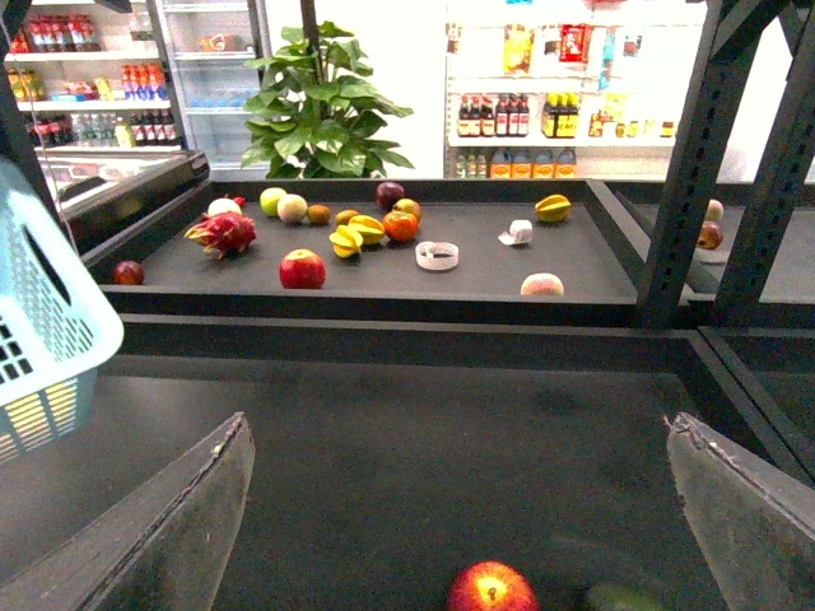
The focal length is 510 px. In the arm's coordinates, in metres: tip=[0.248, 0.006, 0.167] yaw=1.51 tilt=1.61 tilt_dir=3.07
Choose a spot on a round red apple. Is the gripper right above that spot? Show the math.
Round red apple: pixel (493, 589)
Going straight down, the gripper lands: below the image
Gap right in the image ≈ 0.056 m
Gap up in the image ≈ 0.196 m
Image right, in the arm's axes = (cos(yaw), sin(yaw)) = (cos(1.51), sin(1.51)) = (0.061, 0.998)
Image up, in the arm's axes = (-sin(yaw), cos(yaw)) = (-0.998, 0.061)
Move = gap right × image right + gap up × image up = 0.056 × (0.061, 0.998) + 0.196 × (-0.998, 0.061) = (-0.192, 0.068) m
Goal = tip + move = (0.248, 0.006) + (-0.192, 0.068) = (0.056, 0.074) m
Distance to move = √((-0.192)² + 0.068²) = 0.204 m
Lined up (within 0.02 m)? 0.204 ≥ 0.02, so no
